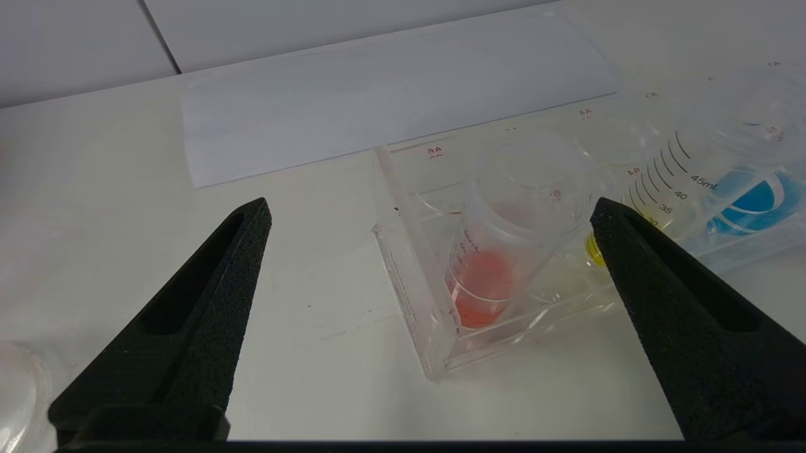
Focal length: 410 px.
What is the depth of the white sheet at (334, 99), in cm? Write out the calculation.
Real span ≈ 30.8 cm
Opposite edges: (183, 133), (589, 42)
Apparent span = √((589 − 183)² + (133 − 42)²) = 416 px
Distance from the camera = focal length × real span / apparent span = 410 × 30.8 / 416 = 30.4 cm
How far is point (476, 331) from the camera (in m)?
0.189
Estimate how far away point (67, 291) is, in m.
0.211
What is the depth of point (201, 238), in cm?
22.8
